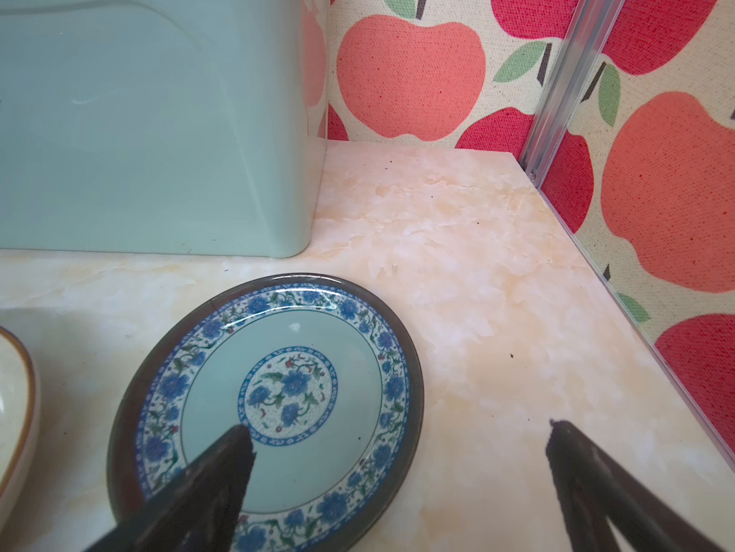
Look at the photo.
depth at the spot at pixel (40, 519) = 150 millimetres
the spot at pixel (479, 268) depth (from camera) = 262 millimetres
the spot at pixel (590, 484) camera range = 67 millimetres
